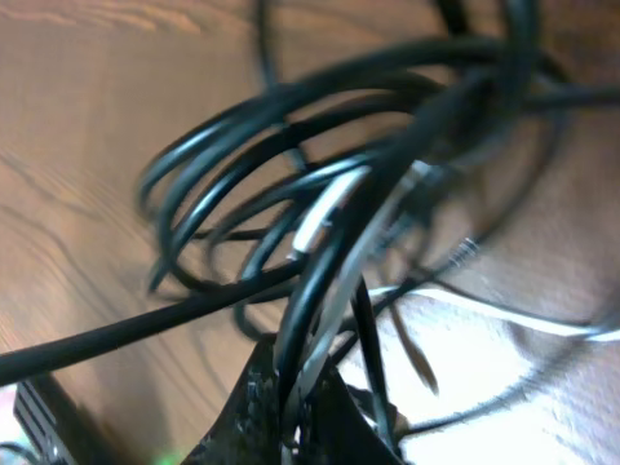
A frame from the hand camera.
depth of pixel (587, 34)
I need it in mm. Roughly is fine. 181
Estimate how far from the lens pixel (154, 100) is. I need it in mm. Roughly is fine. 350
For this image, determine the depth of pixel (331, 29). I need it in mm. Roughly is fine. 251
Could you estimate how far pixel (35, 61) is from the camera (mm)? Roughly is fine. 494
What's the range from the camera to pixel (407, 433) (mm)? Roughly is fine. 220
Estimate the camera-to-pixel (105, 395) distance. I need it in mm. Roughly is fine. 388
